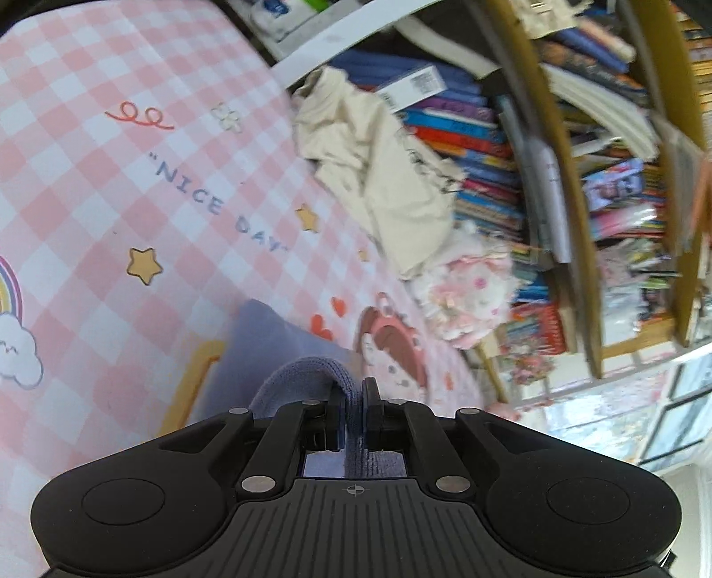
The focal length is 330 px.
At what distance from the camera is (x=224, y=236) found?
0.783ft

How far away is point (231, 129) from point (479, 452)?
32.4 cm

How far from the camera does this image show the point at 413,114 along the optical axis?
1.476 ft

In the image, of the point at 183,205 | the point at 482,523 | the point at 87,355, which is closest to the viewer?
the point at 482,523

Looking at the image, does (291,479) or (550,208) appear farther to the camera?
(550,208)

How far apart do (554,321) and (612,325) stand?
0.502 feet

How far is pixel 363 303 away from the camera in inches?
15.49

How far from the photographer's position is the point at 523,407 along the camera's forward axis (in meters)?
0.797

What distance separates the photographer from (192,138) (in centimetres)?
22.7

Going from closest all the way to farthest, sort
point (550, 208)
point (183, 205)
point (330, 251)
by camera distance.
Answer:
point (183, 205) → point (330, 251) → point (550, 208)

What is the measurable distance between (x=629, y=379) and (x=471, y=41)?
86.3cm

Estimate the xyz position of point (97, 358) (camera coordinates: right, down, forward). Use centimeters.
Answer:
(-13.9, 2.7, 13.6)

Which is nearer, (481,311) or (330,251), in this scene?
(330,251)

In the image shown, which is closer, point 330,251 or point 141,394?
point 141,394

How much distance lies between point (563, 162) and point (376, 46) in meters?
0.334

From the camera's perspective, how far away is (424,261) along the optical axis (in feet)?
1.637

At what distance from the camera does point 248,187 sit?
276 millimetres

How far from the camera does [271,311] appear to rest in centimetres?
25.3

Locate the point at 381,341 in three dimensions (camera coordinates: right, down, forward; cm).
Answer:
(3.0, 4.3, 40.6)

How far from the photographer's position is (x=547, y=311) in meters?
0.679

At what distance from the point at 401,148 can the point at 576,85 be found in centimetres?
26.3

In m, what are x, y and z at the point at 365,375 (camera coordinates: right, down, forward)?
(0.009, 0.074, 0.352)

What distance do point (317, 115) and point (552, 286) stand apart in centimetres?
64.1
